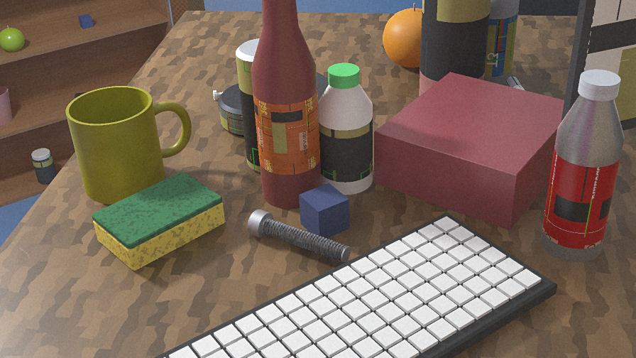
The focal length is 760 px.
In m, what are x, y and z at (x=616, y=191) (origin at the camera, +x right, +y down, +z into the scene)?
(0.295, 0.012, 0.752)

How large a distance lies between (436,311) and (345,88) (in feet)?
0.760

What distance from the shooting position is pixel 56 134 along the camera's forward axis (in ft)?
8.245

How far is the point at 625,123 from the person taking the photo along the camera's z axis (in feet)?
2.234

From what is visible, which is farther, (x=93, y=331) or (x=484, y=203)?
(x=484, y=203)

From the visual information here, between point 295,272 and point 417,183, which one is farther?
point 417,183

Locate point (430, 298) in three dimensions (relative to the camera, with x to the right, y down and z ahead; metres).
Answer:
(0.090, 0.096, 0.609)

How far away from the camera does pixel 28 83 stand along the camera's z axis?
93.93 inches

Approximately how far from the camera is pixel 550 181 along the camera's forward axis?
2.137 ft

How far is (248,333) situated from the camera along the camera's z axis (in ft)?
1.922

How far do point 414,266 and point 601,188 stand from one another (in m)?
0.165

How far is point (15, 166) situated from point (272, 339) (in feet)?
7.006

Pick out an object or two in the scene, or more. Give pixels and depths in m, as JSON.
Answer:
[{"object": "box", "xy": [470, 148], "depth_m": 0.714}, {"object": "bottle", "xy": [346, 131], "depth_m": 0.726}, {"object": "block", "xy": [324, 211], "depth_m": 0.690}, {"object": "sponge", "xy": [158, 219], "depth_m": 0.689}]

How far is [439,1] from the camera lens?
2.725ft

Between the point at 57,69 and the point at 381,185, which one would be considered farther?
the point at 57,69

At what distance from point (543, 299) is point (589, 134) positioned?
138mm

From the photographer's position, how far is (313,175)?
74.0 centimetres

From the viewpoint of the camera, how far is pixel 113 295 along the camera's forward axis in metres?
0.653
